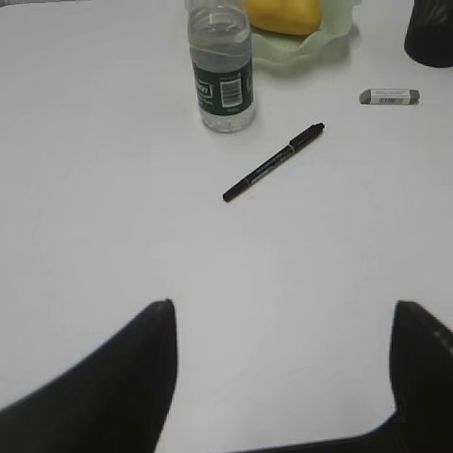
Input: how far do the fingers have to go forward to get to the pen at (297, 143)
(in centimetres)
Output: 37.3 centimetres.
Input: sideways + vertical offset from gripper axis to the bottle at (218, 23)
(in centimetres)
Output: 5.3 centimetres to the left, 8.2 centimetres up.
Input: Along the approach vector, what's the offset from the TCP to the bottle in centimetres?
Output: 35.1 centimetres.
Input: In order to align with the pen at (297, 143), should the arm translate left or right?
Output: Right.
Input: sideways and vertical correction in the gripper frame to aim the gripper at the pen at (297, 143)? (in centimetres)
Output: 2.1 centimetres to the right, 3.3 centimetres down.
